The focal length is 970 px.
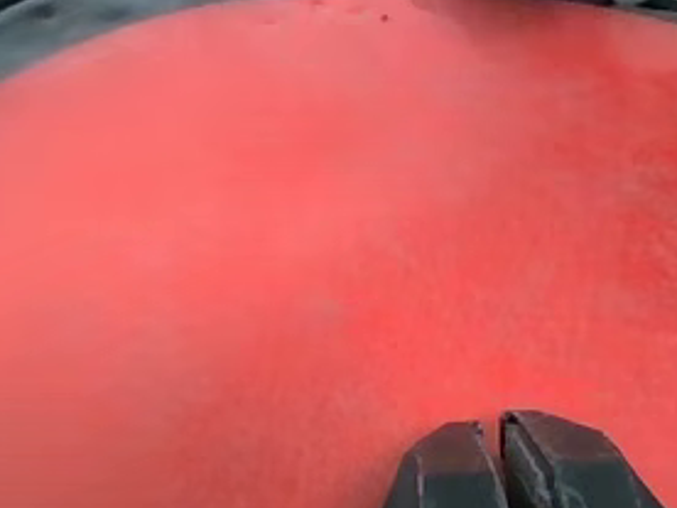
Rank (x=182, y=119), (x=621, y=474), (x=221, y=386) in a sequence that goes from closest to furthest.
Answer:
(x=621, y=474), (x=221, y=386), (x=182, y=119)

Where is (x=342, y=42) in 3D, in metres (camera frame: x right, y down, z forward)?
(0.001, -0.033, 0.158)

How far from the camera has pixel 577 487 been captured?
79 mm

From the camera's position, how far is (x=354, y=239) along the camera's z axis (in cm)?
12.8

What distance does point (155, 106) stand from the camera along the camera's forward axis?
150 millimetres

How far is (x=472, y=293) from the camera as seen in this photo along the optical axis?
12.2 cm

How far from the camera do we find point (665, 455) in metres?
0.10

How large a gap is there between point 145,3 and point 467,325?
8.4cm

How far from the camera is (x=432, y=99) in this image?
148 mm

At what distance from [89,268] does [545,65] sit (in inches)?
2.94

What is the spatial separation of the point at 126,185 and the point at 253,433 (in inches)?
1.82

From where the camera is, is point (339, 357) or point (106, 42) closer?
point (339, 357)

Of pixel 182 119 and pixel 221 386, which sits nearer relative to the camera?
pixel 221 386

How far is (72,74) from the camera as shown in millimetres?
155

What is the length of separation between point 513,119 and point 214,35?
0.167 ft

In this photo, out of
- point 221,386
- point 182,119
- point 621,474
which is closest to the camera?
point 621,474

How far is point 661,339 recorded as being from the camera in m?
0.12

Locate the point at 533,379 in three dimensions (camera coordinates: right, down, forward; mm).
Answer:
(23, 15, 112)

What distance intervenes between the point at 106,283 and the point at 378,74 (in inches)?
2.16

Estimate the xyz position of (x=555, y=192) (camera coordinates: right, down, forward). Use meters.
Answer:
(0.030, -0.008, 0.134)

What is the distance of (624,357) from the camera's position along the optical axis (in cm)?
11.5

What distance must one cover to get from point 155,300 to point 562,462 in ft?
0.19

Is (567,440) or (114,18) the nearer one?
(567,440)
